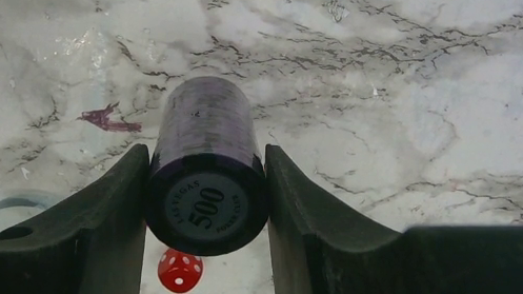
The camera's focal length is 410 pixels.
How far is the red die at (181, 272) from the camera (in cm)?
21.0
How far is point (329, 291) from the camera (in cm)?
6.2
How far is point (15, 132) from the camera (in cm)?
19.0
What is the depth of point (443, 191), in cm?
21.3
